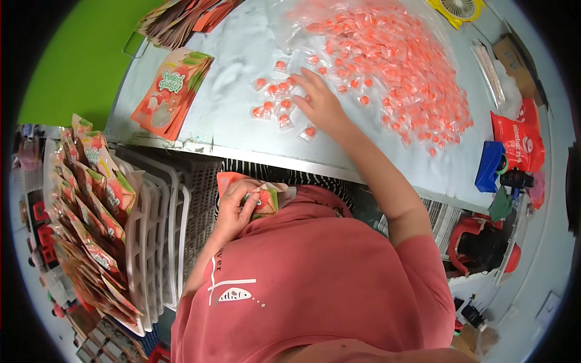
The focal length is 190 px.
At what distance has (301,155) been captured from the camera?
419 millimetres

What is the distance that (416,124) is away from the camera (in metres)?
0.389

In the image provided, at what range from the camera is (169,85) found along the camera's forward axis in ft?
1.186

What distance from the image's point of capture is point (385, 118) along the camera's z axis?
402 millimetres

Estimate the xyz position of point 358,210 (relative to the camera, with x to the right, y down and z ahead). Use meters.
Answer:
(0.399, 0.135, 1.137)

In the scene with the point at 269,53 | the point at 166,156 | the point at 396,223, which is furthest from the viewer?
the point at 166,156

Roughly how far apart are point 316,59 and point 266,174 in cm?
35.7

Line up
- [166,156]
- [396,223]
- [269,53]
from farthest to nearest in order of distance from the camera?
1. [166,156]
2. [269,53]
3. [396,223]

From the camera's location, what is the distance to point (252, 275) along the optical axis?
22.5cm

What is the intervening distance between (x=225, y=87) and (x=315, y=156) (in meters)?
0.280

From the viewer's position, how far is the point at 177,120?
0.380 m

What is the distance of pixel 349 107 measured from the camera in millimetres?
410

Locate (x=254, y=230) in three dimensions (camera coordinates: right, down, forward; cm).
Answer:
(-7.7, 7.7, 33.6)

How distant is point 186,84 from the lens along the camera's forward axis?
1.185 feet

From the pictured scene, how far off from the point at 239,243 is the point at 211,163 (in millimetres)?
654

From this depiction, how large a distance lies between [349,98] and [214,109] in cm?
33.0

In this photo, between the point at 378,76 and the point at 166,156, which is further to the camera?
the point at 166,156

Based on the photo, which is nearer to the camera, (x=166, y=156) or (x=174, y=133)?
(x=174, y=133)

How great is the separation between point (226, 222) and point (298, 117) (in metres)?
0.277

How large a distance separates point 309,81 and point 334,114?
8.9 centimetres

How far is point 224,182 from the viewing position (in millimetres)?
460

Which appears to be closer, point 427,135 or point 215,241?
point 215,241

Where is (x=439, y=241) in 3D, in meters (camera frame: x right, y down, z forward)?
(0.662, 0.240, 0.641)
